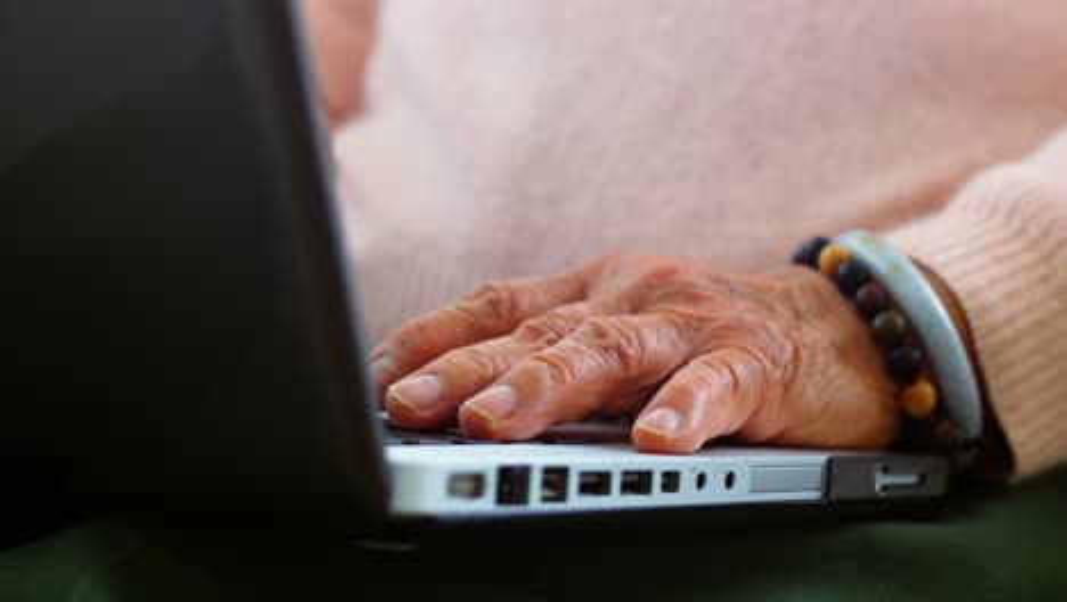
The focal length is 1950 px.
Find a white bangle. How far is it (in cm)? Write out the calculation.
Pixel: (926, 329)
Edge pixels: (867, 233), (981, 434)
Size in the image = √((981 - 867)² + (434 - 233)²) = 231 px
Actual size ≈ 7.8 cm
Distance from the camera = focal length × actual size / size in the image = 1950 × 7.8 / 231 = 65.8 cm
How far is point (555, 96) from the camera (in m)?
0.812
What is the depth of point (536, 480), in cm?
49.5
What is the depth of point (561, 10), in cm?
82.3
